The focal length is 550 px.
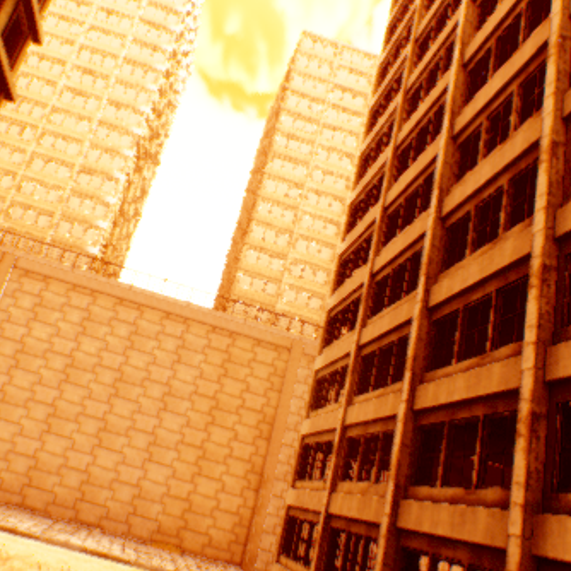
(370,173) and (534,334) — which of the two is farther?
(370,173)

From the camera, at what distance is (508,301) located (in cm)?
1547

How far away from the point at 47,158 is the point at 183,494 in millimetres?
37775

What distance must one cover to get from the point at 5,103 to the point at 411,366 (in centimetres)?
5768

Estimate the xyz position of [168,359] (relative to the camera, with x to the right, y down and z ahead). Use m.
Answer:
(-9.73, 6.13, 43.54)

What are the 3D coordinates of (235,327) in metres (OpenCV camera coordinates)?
(-4.49, 3.61, 45.79)

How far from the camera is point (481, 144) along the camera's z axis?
16727 mm

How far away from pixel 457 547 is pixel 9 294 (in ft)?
131

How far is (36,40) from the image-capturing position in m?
22.2

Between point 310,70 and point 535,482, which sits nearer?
point 535,482

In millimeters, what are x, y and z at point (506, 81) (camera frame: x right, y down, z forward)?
(5941, -5574, 16178)

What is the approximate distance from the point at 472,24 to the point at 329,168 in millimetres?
44645

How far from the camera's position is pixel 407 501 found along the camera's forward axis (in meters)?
13.9

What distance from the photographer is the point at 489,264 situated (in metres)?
13.8

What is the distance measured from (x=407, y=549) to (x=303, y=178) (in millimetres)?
53425

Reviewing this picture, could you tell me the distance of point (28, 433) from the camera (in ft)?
127

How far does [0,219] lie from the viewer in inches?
2059

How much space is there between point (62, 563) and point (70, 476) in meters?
14.8

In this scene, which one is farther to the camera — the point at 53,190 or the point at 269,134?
the point at 269,134

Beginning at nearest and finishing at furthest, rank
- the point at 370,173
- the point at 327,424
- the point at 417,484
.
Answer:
the point at 417,484 < the point at 327,424 < the point at 370,173

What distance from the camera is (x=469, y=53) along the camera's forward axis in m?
19.5

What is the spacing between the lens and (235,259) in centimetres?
6339

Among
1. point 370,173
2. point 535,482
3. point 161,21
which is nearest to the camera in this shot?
point 535,482
